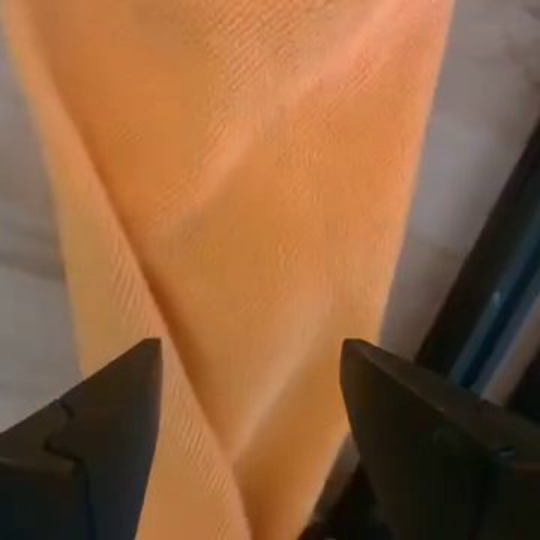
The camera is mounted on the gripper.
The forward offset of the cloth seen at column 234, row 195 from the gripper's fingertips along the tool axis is 6.9 cm.
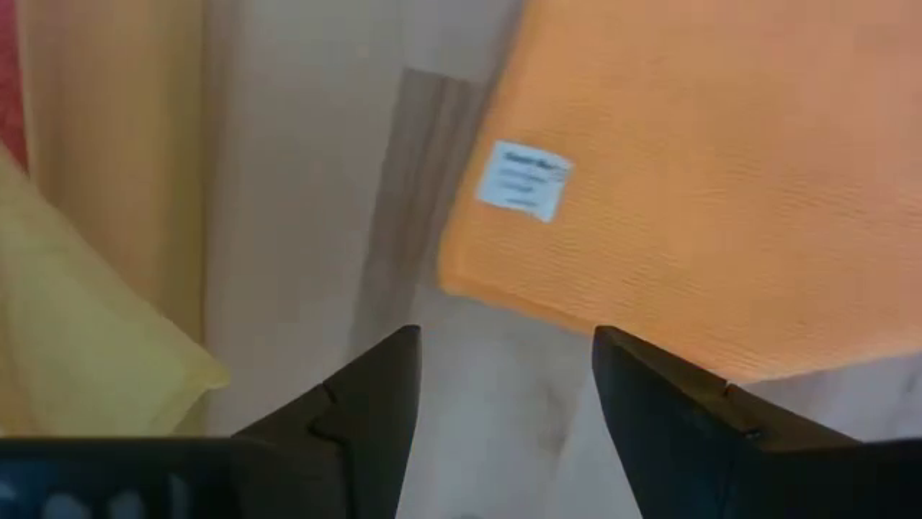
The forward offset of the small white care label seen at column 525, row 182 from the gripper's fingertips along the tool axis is 5.7 cm.
